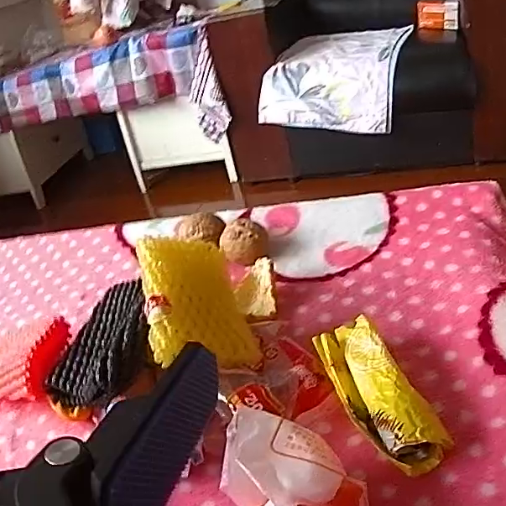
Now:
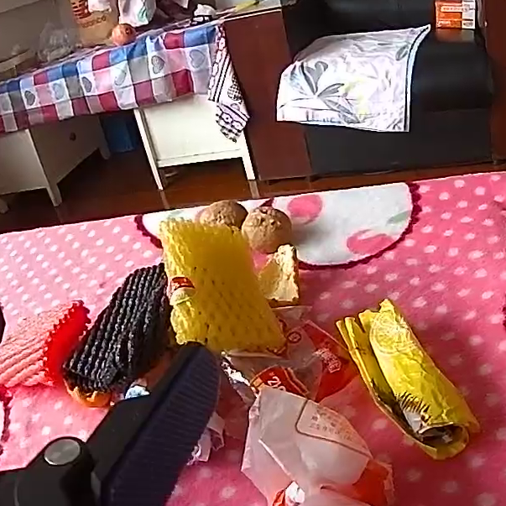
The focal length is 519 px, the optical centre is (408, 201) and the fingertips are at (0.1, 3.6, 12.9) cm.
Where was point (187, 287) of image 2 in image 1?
[164, 305]
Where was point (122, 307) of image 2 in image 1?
[102, 322]
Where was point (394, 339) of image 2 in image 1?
[369, 356]
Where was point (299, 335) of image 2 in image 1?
[276, 351]
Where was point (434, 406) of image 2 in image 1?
[407, 424]
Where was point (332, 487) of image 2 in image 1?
[307, 505]
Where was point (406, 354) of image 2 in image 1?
[381, 371]
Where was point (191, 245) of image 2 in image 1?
[168, 262]
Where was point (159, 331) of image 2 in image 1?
[137, 349]
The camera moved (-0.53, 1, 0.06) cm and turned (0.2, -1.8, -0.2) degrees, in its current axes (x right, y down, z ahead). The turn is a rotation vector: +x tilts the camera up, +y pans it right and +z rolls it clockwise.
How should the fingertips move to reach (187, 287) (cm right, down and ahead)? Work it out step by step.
Match in image 1: (164, 305)
Lens distortion: too large to triangulate
Depth by eye ≈ 23.6 cm
Right of the camera ≈ -10.8 cm
Down from the camera ≈ 4.2 cm
From the fingertips = (right, down, depth) − fingertips = (-10.8, 4.2, 23.6) − (0.1, 3.6, 12.9) = (-10.9, 0.6, 10.7) cm
Between the fingers? no
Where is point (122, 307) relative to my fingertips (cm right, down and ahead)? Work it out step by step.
Match in image 1: (102, 322)
Lens distortion: too large to triangulate
Depth by eye ≈ 27.5 cm
Right of the camera ≈ -17.4 cm
Down from the camera ≈ 6.4 cm
From the fingertips = (right, down, depth) − fingertips = (-17.4, 6.4, 27.5) − (0.1, 3.6, 12.9) = (-17.5, 2.8, 14.6) cm
Between the fingers? no
